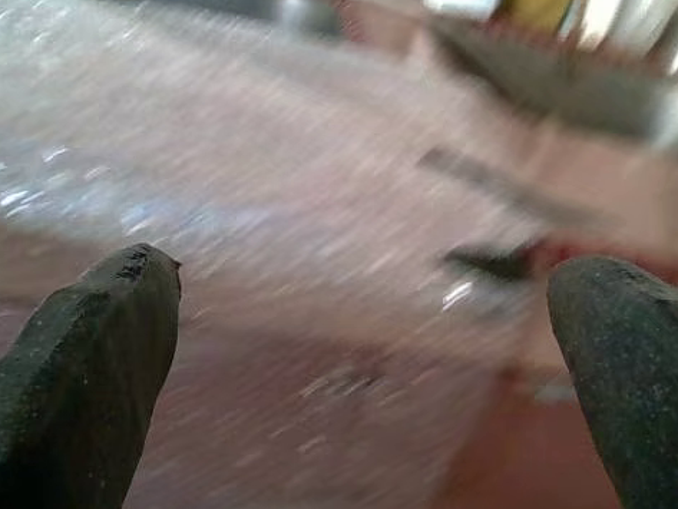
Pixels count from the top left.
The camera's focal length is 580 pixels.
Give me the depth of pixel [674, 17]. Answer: 0.720 m
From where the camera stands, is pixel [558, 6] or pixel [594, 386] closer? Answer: pixel [594, 386]
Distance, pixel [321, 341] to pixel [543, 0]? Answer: 0.648 m
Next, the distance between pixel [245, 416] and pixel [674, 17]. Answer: 0.734 m
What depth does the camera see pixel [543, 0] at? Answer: 0.733 m
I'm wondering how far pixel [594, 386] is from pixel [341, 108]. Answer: 0.231 m
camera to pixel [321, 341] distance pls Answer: 0.277 m
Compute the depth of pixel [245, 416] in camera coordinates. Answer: 0.324 m
